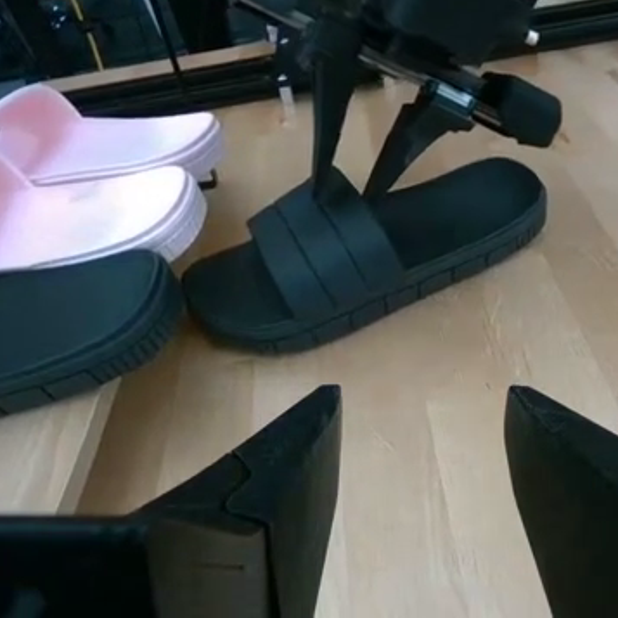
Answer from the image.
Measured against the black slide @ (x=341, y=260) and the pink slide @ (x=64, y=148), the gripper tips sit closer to the black slide.
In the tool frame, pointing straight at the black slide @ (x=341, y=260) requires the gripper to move down.
